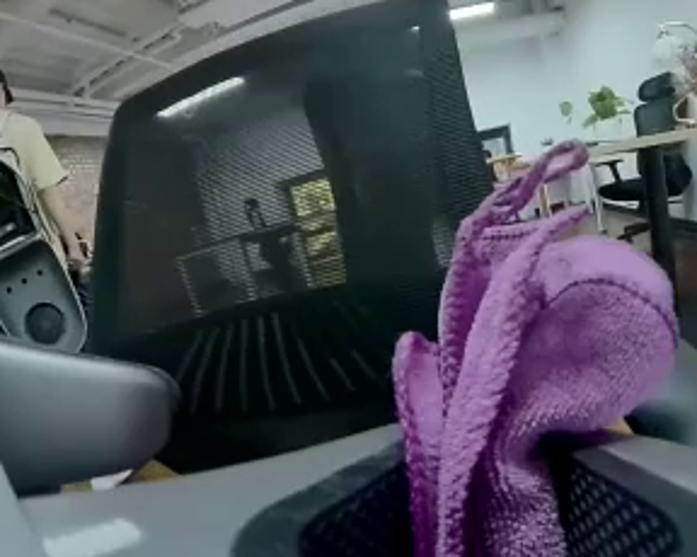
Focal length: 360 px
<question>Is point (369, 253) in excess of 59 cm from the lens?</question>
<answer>No</answer>
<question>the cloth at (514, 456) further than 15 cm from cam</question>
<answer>No</answer>
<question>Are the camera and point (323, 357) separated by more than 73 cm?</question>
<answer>No</answer>
